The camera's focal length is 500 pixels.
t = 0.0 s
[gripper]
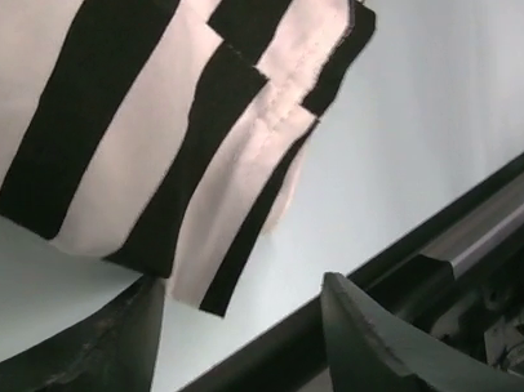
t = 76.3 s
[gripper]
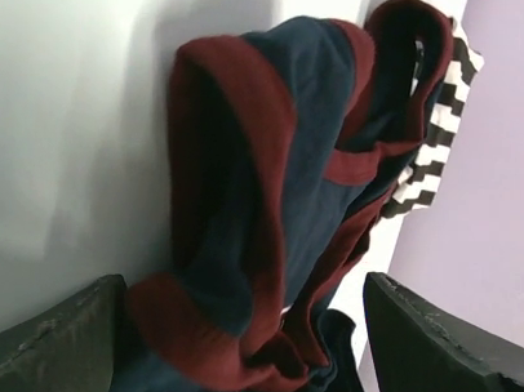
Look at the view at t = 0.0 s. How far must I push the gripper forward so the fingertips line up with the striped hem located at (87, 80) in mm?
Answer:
29 mm
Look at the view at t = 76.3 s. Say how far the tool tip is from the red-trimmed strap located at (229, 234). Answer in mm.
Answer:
14 mm
